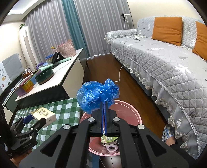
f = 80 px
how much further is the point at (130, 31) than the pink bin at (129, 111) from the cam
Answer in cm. 100.8 centimeters.
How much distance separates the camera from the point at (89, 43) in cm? 190.9 centimeters.
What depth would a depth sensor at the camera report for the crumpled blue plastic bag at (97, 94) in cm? 12.2 centimeters.
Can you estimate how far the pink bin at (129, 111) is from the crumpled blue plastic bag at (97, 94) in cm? 25.6 centimeters.
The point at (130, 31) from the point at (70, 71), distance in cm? 155.0 centimeters.
